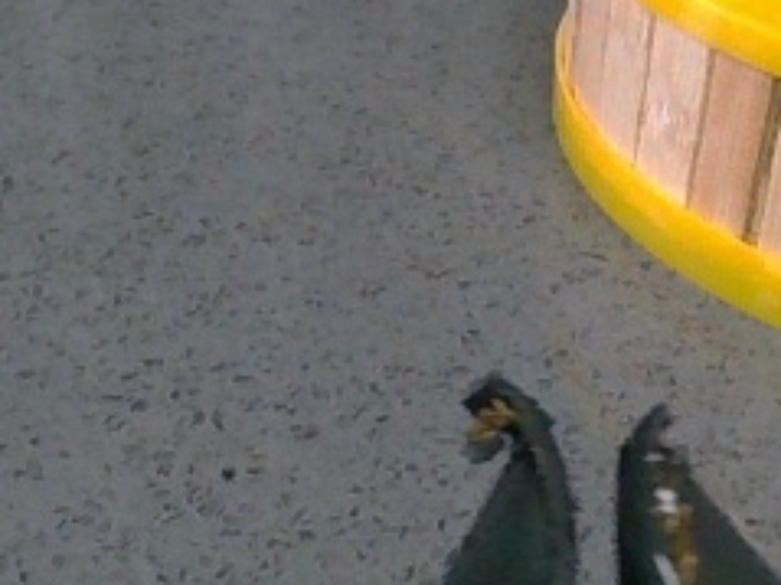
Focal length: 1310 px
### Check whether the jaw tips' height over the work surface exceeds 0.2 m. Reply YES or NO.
NO

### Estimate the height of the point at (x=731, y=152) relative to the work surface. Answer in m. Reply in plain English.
Measured up from the work surface, the point at (x=731, y=152) is at 0.032 m.

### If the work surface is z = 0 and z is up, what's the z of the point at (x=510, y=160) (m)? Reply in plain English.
The point at (x=510, y=160) is 0.000 m above the work surface.

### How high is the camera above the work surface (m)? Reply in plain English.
The camera is 0.152 m above the work surface.

